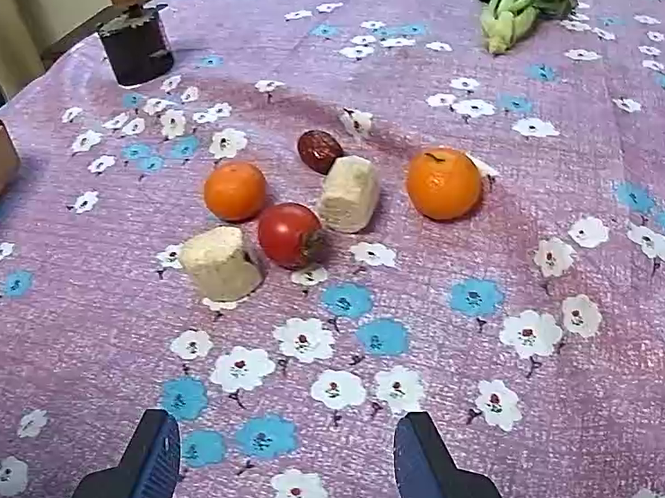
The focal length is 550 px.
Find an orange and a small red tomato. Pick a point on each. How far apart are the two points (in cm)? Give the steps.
Orange: pixel (445, 184), depth ≈ 24.6 cm
Small red tomato: pixel (291, 232), depth ≈ 24.5 cm
Difference in the image plane ≈ 7.5 cm
Depth difference = 24.6 − 24.5 = 0.1 cm
Distance = √(difference in the image plane² + depth difference²) = √(7.5² + 0.1²) = 7.5 cm
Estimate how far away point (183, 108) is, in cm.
38.1
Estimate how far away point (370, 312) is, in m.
0.234
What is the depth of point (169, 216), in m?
0.309
